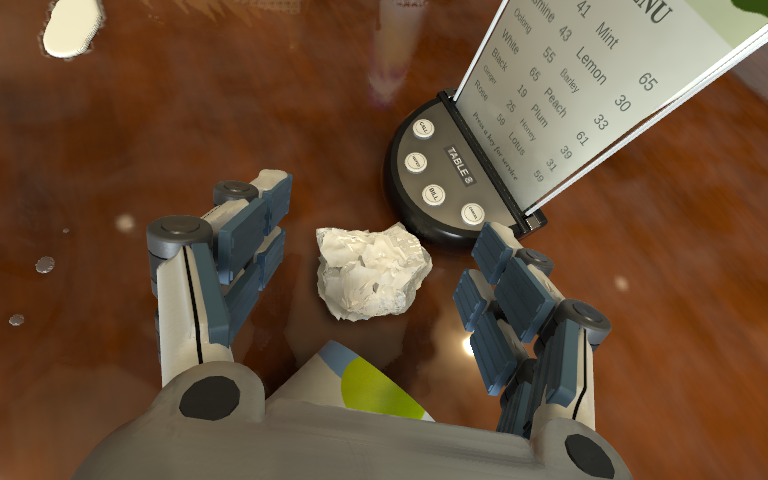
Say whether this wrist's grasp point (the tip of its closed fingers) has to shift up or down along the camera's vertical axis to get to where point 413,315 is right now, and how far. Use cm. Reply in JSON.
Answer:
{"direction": "down", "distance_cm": 3.9}

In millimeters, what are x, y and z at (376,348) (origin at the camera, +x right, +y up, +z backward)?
(-4, -60, -176)

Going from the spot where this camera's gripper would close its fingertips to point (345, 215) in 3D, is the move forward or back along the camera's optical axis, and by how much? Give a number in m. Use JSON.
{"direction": "forward", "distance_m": 0.054}

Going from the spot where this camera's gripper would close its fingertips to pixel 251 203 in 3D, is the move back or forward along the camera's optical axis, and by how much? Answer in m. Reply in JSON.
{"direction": "back", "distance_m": 0.041}

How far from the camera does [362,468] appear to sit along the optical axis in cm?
4.1

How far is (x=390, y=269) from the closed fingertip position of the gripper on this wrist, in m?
0.020

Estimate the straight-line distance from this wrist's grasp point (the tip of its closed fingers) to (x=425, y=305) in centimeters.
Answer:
6.0

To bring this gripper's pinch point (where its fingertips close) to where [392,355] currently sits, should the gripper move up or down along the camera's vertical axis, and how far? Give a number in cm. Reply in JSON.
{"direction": "down", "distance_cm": 5.8}

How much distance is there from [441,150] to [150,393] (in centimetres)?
20.1

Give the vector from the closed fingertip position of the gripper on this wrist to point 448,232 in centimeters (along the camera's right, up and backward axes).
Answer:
(3.9, 1.0, -3.4)

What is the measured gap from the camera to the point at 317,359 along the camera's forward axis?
0.427 feet

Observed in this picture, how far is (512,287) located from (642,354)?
0.160m

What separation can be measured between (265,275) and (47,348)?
112mm

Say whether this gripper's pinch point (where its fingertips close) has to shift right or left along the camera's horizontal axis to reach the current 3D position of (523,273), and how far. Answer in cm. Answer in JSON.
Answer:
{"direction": "right", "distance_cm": 5.2}

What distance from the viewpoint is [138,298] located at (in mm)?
162

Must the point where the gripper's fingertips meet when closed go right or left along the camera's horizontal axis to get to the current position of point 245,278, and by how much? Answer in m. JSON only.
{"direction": "left", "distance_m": 0.049}

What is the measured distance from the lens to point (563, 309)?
0.097m

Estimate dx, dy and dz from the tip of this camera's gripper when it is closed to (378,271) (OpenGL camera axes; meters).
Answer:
(-0.001, -0.010, -0.017)

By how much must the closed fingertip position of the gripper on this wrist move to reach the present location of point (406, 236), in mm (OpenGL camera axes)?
(15, 8, -38)

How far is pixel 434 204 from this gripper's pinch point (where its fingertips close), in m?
0.054
